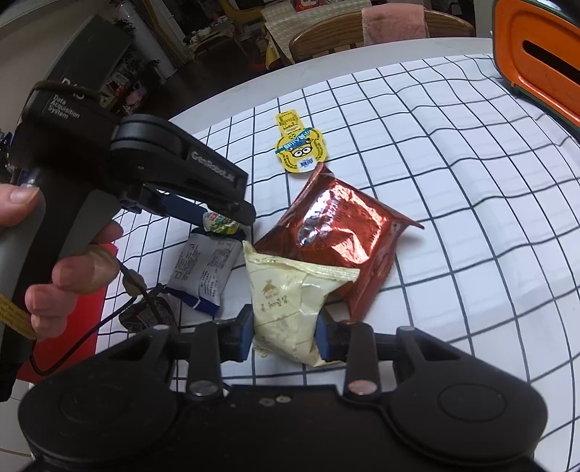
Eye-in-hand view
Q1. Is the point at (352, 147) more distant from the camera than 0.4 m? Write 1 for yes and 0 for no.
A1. 0

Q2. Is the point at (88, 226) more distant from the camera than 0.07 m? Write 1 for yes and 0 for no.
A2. 1

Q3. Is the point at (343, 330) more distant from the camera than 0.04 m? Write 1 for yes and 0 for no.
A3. 1

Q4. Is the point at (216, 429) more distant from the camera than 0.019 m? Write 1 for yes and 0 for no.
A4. 1

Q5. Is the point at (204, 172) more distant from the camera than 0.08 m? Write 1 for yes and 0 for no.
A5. 1

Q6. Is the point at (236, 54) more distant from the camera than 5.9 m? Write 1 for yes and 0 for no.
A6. 0

